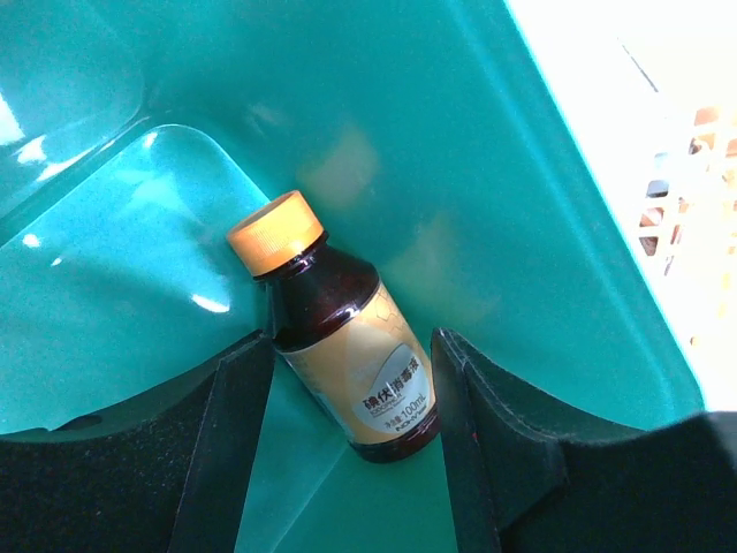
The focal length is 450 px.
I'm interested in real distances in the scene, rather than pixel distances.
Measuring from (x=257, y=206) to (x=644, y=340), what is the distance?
0.436ft

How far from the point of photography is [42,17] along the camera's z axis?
0.13 meters

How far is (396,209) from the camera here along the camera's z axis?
13.1 centimetres

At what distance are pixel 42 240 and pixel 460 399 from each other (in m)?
0.13

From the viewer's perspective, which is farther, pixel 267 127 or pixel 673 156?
pixel 673 156

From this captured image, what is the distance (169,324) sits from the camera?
15.6 centimetres

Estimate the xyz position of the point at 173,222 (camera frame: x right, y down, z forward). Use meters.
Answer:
(-0.069, -0.021, 0.155)

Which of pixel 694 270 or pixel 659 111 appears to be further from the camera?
pixel 659 111

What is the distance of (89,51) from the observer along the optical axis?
5.52 inches

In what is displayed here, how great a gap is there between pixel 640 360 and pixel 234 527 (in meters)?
0.11

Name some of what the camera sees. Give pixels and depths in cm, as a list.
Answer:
- brown bottle (334, 310): 14.1 cm

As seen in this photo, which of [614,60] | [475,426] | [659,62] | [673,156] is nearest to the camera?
[475,426]

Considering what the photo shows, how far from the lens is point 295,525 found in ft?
0.60

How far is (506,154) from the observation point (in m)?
0.10

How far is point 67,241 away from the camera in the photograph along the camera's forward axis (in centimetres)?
13.9

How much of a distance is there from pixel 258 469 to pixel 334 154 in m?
0.12

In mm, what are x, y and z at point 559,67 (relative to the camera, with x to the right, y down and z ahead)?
(115, -133, 276)

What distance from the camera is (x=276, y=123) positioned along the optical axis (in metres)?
0.14
